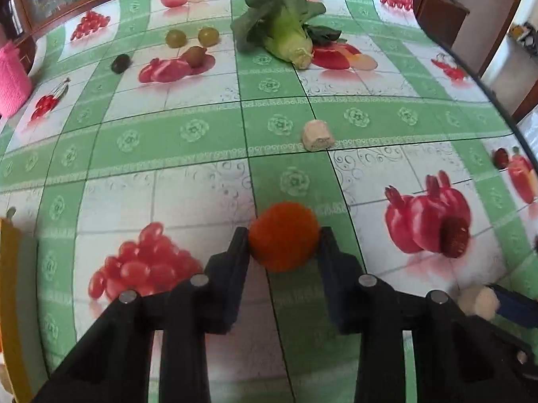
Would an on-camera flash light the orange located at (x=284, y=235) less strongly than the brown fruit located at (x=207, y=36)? No
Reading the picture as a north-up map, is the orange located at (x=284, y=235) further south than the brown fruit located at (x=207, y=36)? Yes
